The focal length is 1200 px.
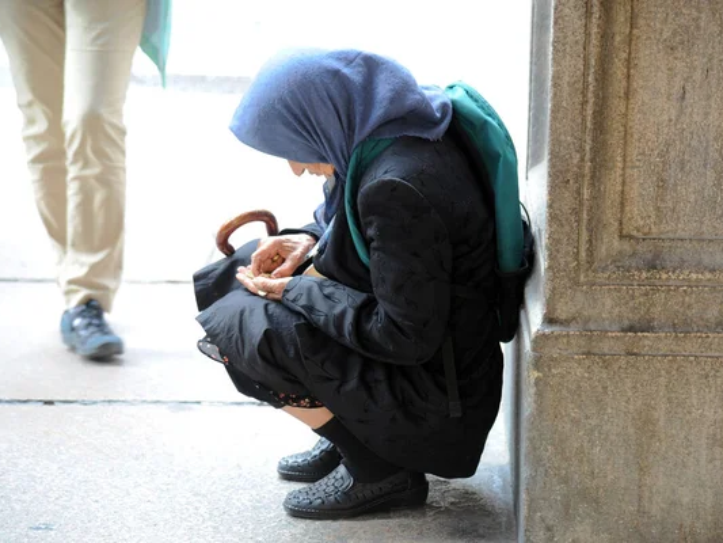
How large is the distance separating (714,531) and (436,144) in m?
0.99

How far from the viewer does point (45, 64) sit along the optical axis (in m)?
4.00

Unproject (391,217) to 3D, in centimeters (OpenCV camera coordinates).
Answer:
(6, -11, 247)

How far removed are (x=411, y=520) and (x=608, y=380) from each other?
69cm

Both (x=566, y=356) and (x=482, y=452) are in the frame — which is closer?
(x=566, y=356)

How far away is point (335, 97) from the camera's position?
8.52 feet

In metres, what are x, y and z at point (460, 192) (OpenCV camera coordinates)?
(0.21, -0.17, 2.57)

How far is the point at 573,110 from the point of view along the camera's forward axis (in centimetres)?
228

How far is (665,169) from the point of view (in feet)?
7.62

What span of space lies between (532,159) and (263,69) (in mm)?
684

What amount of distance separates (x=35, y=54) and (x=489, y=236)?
2027 mm

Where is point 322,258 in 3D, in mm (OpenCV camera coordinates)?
(-90, -29, 2740)

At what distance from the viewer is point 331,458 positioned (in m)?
3.09

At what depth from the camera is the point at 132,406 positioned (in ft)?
11.8

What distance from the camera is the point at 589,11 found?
7.30 feet

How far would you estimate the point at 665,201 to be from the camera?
2.34 meters

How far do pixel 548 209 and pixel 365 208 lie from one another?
1.28 ft

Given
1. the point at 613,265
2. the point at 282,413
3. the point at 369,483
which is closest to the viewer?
the point at 613,265

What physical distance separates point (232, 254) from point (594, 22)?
1253 mm

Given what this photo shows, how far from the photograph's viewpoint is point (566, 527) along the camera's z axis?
97.1 inches

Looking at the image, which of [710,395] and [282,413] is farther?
[282,413]

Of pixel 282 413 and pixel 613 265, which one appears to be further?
pixel 282 413

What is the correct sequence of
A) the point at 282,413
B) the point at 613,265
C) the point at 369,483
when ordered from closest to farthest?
the point at 613,265, the point at 369,483, the point at 282,413
